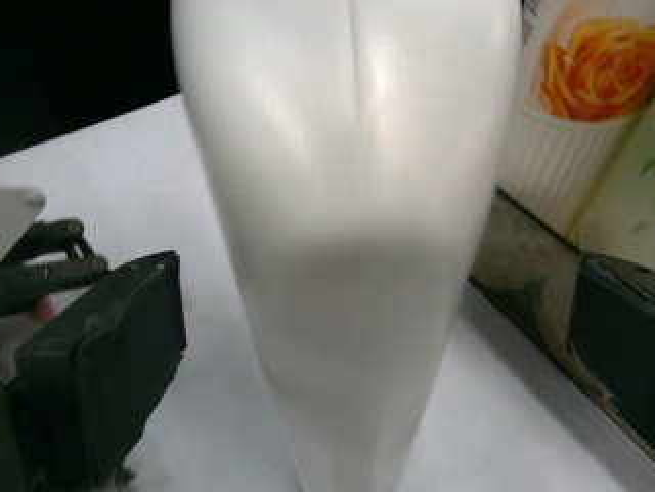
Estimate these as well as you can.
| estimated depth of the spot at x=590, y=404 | 8 in |
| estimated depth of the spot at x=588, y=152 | 7 in |
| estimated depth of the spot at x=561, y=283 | 8 in |
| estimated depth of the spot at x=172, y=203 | 12 in |
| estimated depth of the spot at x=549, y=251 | 8 in |
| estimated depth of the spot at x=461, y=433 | 8 in |
